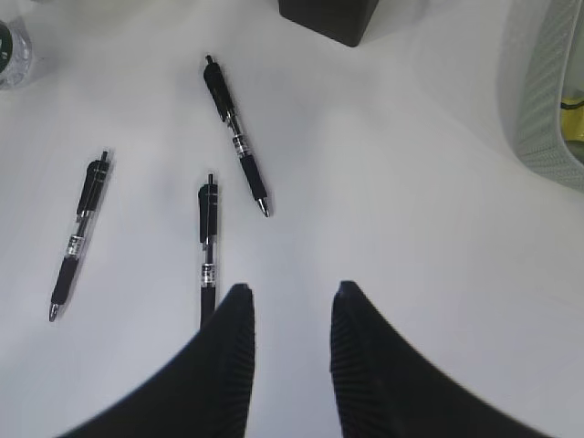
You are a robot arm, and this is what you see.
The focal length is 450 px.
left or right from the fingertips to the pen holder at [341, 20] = Right.
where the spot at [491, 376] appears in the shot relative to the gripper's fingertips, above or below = Below.
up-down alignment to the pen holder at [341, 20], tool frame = 2.2 inches up.
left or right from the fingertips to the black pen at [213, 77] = Left.
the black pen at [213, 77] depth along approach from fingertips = 11.6 inches.
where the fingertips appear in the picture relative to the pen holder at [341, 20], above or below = Below.
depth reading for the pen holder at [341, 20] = 13.7 inches.
